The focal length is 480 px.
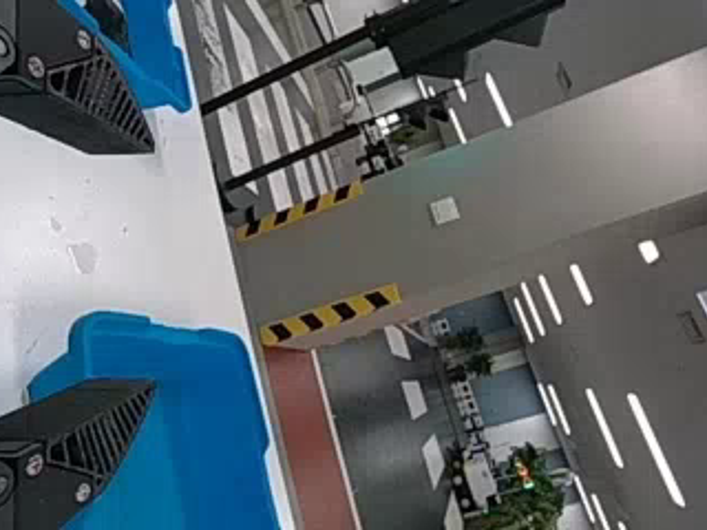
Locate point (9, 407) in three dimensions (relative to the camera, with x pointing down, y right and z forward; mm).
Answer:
(95, -229, 303)

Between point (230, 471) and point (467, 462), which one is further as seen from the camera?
point (467, 462)

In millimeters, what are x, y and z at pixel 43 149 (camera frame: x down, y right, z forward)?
(-107, -286, 420)

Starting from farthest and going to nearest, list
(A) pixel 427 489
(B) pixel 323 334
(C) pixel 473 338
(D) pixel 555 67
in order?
(C) pixel 473 338 > (A) pixel 427 489 > (D) pixel 555 67 > (B) pixel 323 334

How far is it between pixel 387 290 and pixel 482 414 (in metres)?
9.653

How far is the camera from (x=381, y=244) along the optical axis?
2578 millimetres

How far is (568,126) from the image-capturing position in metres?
2.466

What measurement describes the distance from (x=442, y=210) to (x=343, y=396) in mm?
2065

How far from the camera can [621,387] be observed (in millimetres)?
6230

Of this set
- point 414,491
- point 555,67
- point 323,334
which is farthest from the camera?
point 414,491

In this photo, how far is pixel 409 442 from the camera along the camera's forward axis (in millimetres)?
6006

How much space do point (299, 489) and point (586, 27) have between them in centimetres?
383.7

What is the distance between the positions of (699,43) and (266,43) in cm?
451.7

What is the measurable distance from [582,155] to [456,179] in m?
0.604

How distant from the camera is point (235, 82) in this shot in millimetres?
3957

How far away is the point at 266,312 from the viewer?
2657 mm

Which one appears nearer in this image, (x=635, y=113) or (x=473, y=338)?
(x=635, y=113)

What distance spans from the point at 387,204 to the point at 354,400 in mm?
2212

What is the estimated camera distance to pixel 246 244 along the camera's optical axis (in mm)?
2796

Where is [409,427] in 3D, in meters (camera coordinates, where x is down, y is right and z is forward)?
(2.135, 0.727, 6.363)

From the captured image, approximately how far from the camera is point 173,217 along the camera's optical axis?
1.991 feet

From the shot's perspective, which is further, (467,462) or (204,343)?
(467,462)

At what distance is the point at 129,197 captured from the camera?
1.725ft
